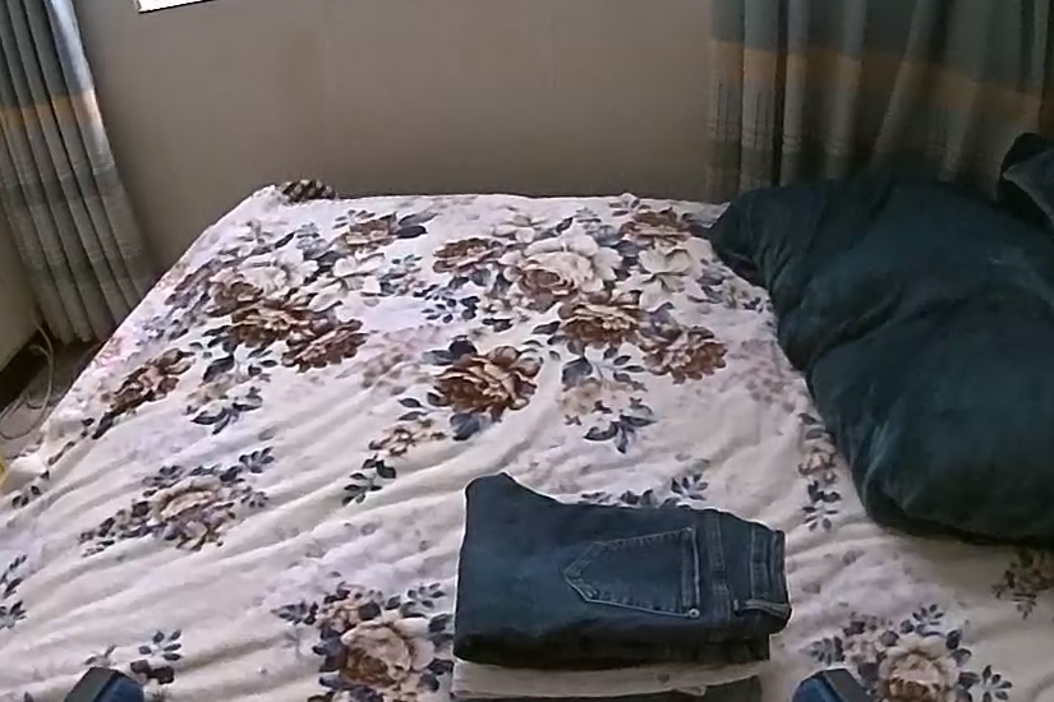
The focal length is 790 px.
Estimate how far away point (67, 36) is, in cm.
161.1
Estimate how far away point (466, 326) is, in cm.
126.5
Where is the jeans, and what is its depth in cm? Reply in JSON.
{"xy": [553, 582], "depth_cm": 72.2}
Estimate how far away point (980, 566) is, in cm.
81.9
